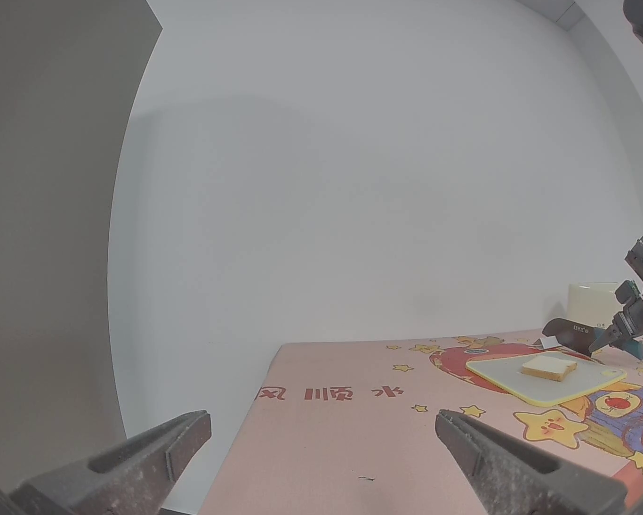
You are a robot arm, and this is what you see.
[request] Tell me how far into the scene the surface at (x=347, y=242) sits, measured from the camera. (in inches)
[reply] It's 27 in away.
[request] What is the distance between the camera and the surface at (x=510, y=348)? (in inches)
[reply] The depth is 18 in.
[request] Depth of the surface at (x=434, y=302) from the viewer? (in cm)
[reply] Depth: 67 cm.
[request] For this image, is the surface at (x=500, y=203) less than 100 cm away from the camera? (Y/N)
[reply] Y
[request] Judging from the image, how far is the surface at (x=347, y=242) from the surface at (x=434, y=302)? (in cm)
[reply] 31 cm or so.
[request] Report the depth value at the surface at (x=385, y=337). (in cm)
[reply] The depth is 64 cm.
